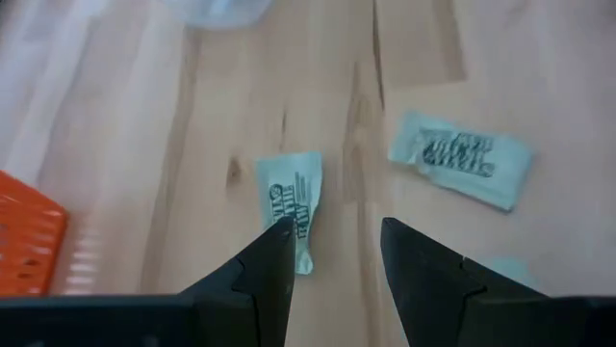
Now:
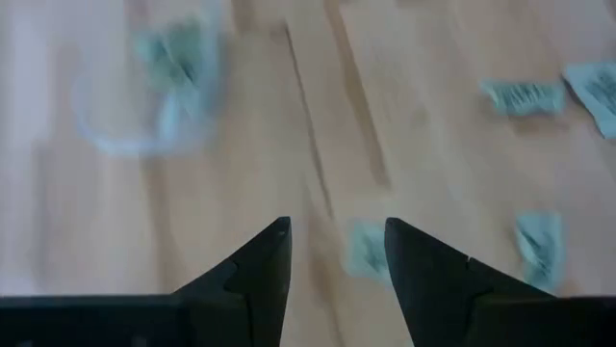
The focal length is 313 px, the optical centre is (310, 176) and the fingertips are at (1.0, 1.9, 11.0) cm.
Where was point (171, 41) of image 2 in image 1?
out of view
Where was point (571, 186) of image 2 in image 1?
out of view
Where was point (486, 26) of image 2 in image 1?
out of view
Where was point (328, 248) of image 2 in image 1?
[371, 137]
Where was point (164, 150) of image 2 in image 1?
[212, 29]
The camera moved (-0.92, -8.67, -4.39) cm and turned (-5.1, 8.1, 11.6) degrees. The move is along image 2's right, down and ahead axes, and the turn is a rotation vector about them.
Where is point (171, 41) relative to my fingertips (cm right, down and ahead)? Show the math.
In image 1: out of view, so can't triangulate
Estimated depth ≈ 24.6 cm
Right of the camera = (x - centre x) · depth / focal length = (171 - 310) · 24.6 / 313 = -10.9 cm
Down from the camera = (y - centre y) · depth / focal length = (41 - 176) · 24.6 / 313 = -10.6 cm
Offset = (right, down, depth) - fingertips = (-10.9, -10.6, 24.6) - (1.0, 1.9, 11.0) = (-11.9, -12.5, 13.6) cm
Between the fingers? no
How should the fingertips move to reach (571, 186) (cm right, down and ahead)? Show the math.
In image 1: out of view, so can't triangulate
Estimated depth ≈ 19.3 cm
Right of the camera ≈ 16.3 cm
Down from the camera ≈ 0.6 cm
Offset = (right, down, depth) - fingertips = (16.3, 0.6, 19.3) - (1.0, 1.9, 11.0) = (15.3, -1.3, 8.3) cm
Between the fingers? no
